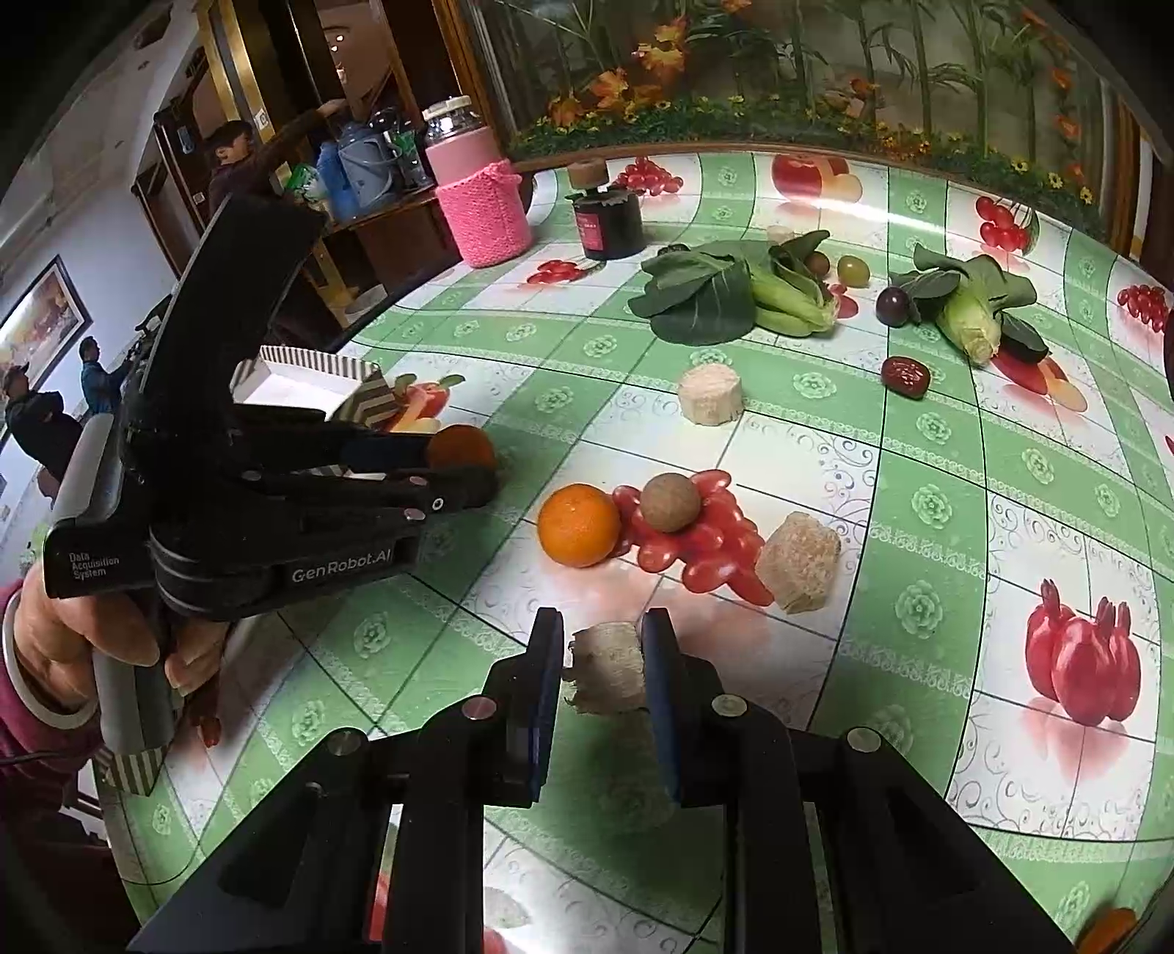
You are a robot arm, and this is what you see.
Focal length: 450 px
1. Were this image turned on its side clockwise, would the orange located at (577, 518) be shown above or below the grainy tan cube located at (797, 561)?
above
2. To tow the grainy tan cube located at (797, 561) farther from the orange located at (577, 518), which way should the robot drag it, left or right?
right
